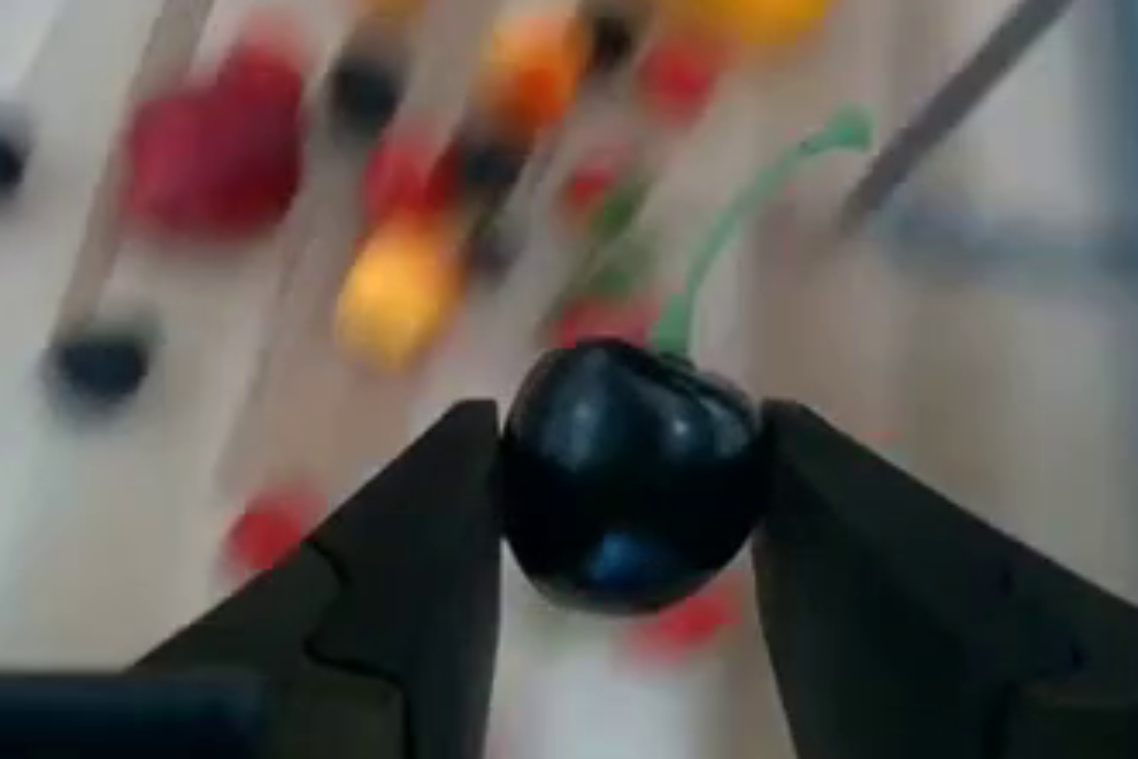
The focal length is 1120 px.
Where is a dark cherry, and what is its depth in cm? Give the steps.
Position in the image: (625, 470)
Edges: (632, 343), (632, 612)
Span in the image = 612 - 343 = 269 px
Actual span ~ 2.4 cm
Distance = focal length * actual span / span in the image = 1120 * 2.4 / 269 = 10.0 cm
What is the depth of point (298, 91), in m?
0.310
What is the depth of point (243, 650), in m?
0.061
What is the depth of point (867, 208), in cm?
36.4
